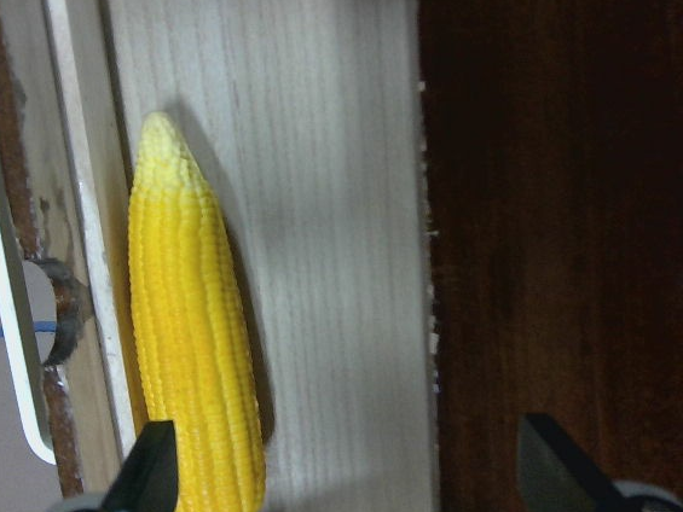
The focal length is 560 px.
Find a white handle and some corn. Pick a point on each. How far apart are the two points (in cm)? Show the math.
White handle: pixel (4, 254), depth ≈ 24.1 cm
Corn: pixel (187, 306), depth ≈ 24.5 cm
Difference across the image ≈ 8.2 cm
Depth difference = 24.5 − 24.1 = 0.4 cm
Distance = √(difference across the image² + depth difference²) = √(8.2² + 0.4²) = 8.2 cm
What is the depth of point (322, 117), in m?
0.265
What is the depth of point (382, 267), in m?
0.276
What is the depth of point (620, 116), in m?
0.174
